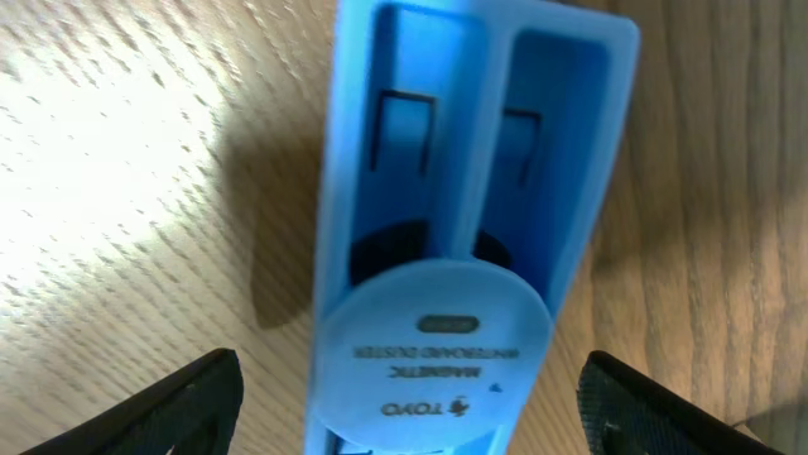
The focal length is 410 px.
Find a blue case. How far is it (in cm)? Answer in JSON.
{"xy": [481, 84], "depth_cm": 6.8}
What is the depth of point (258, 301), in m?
0.103
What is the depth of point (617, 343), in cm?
13.3
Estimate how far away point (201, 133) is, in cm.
8.3
